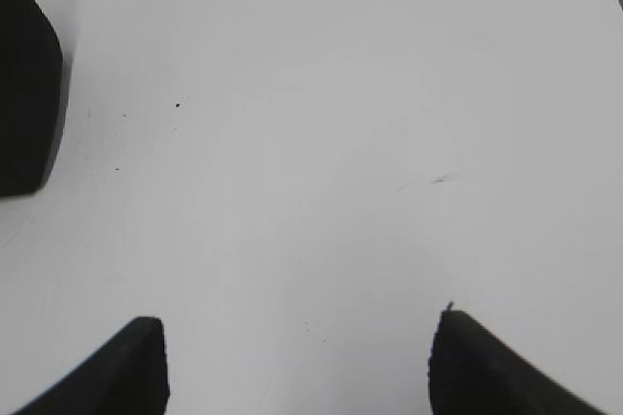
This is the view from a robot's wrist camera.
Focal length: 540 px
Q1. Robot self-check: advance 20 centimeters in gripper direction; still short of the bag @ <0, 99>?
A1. yes

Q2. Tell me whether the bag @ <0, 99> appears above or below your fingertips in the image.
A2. above

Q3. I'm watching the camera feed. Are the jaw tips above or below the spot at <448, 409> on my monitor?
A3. above

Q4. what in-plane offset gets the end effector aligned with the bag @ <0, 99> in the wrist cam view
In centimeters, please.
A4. 20.2 centimeters to the left, 0.8 centimeters up

